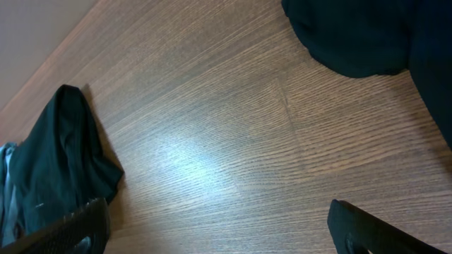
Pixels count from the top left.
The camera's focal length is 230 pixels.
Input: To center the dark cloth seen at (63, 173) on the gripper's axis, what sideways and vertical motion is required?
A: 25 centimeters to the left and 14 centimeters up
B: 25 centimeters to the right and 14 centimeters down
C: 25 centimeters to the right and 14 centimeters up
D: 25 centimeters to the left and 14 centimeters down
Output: D: 25 centimeters to the left and 14 centimeters down
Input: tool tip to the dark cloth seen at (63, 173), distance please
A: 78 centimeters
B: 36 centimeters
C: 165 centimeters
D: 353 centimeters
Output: B: 36 centimeters
